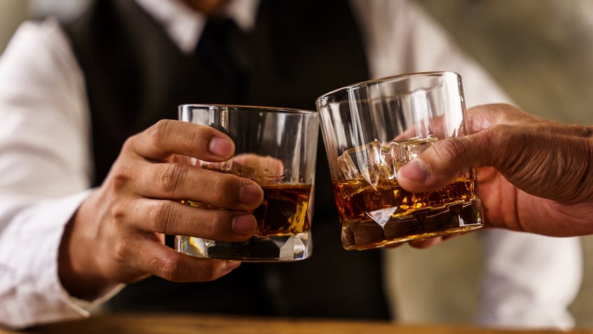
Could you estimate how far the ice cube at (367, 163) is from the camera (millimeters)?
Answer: Approx. 480 millimeters
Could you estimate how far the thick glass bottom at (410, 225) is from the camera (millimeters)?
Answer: Approx. 472 millimeters
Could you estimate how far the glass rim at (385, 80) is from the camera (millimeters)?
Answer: Approx. 479 millimeters
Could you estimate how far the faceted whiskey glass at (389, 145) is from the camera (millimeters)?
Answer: Approx. 482 millimeters
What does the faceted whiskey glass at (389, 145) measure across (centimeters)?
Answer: Approx. 8.3 centimeters
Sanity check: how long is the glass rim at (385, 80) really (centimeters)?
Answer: Approx. 8.2 centimeters
